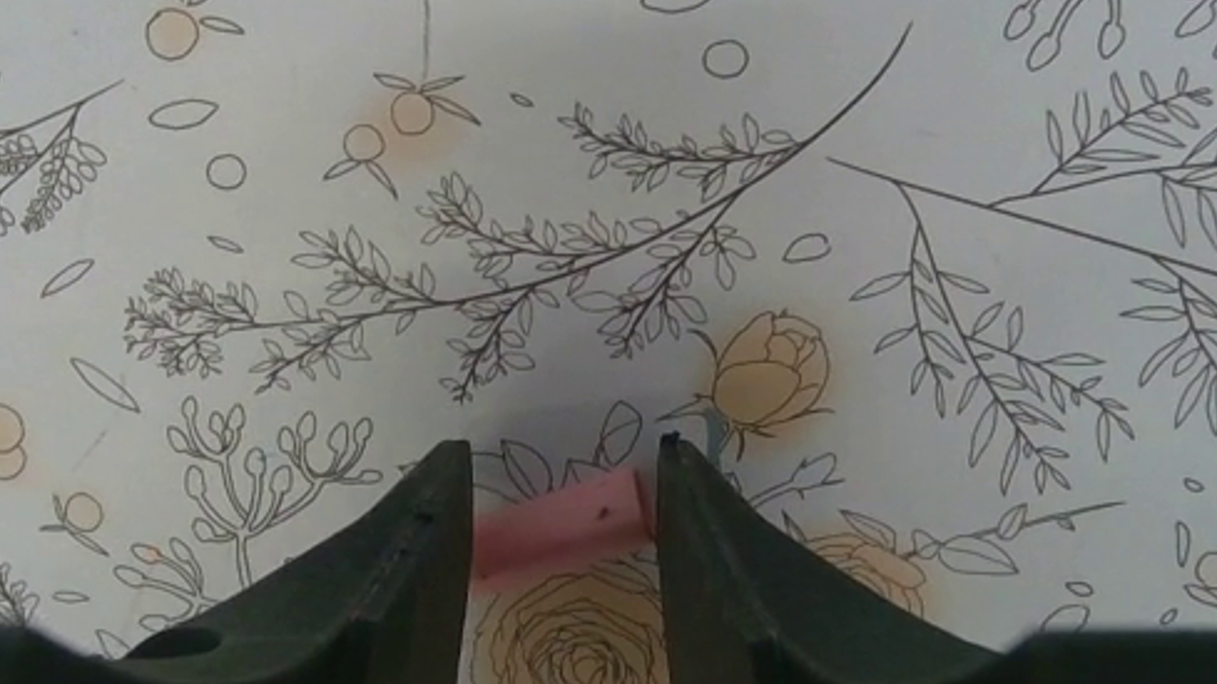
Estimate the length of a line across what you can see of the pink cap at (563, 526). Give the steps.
Real size ≈ 1.2 cm
Edges: (553, 491), (574, 566)
Size in pixels = √((574 − 553)² + (566 − 491)²) = 78 px
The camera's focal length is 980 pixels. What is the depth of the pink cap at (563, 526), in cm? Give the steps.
Distance = focal length × real size ÷ size in pixels = 980 × 1.2 ÷ 78 = 15.1 cm
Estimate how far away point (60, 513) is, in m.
0.166
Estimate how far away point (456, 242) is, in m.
0.152
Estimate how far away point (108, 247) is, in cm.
15.8
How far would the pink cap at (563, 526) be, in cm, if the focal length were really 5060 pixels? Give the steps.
Distance = focal length × real size ÷ size in pixels = 5060 × 1.2 ÷ 78 = 77.8 cm
